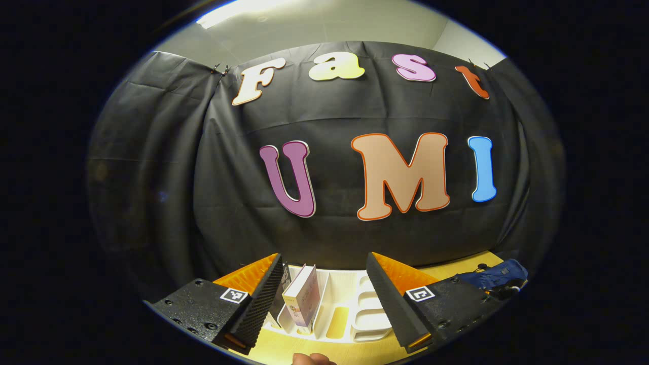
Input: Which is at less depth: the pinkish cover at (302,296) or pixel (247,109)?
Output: The pinkish cover at (302,296)
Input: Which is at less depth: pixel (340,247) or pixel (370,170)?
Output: Pixel (370,170)
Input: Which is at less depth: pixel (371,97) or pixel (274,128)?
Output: Pixel (371,97)
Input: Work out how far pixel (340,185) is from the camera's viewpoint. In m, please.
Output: About 0.525 m
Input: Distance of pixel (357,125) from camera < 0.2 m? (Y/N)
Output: N
